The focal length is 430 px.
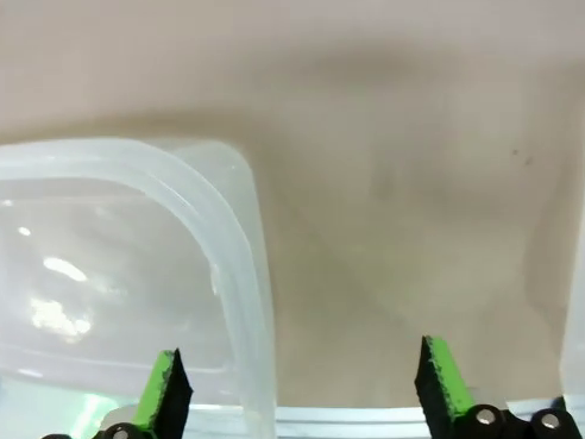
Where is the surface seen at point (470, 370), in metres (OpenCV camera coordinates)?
(0.099, 0.083, 0.216)

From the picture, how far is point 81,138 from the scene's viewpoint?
0.195 meters

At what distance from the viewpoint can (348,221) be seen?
0.193 metres

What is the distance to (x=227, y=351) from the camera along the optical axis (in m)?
0.231

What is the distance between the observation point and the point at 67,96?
0.188 m

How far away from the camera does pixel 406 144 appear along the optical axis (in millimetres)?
177

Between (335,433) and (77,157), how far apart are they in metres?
0.399

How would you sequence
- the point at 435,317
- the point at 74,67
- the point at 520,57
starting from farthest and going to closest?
the point at 435,317 > the point at 74,67 > the point at 520,57

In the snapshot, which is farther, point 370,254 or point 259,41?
point 370,254

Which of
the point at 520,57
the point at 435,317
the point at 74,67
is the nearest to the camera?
the point at 520,57

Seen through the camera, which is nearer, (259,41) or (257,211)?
(259,41)

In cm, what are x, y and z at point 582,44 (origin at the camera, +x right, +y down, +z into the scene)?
(12.4, -7.8, 14.6)

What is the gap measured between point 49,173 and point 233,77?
0.370 feet

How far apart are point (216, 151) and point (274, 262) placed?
0.059 meters

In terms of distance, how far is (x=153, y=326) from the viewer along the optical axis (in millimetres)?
233

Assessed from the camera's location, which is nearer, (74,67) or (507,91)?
(507,91)

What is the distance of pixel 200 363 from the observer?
23.8 centimetres

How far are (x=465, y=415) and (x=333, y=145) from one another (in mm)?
122

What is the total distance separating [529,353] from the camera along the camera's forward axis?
0.680 ft

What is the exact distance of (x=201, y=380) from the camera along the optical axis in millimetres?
243

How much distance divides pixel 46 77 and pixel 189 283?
0.429 feet

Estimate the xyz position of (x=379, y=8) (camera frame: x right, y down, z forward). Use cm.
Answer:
(3.5, -8.5, 15.7)

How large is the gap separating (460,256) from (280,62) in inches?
4.67
